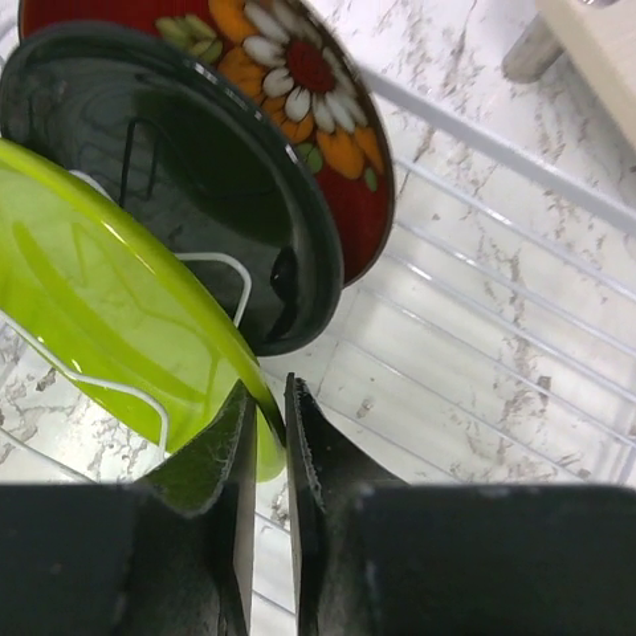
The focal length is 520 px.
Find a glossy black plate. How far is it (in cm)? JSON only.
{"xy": [97, 96], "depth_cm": 16.0}
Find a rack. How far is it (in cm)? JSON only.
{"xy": [500, 351], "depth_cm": 27.8}
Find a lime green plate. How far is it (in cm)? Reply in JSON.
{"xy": [49, 251], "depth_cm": 17.1}
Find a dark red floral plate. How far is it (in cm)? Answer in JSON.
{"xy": [270, 47], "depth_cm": 15.9}
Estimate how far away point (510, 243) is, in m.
0.288
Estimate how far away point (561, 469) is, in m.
0.269
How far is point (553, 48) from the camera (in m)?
0.273
